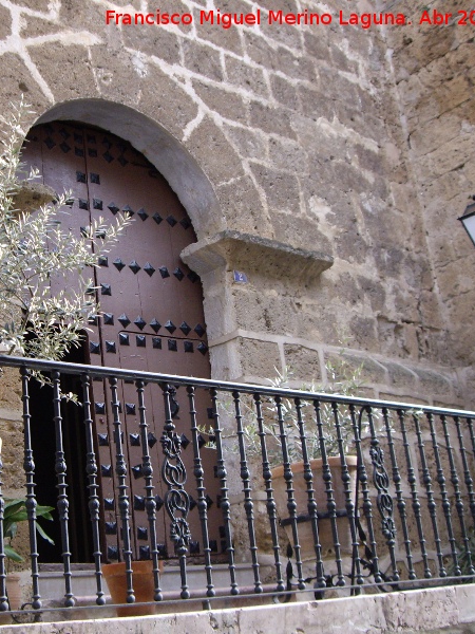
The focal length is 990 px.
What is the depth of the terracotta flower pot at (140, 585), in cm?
390.0
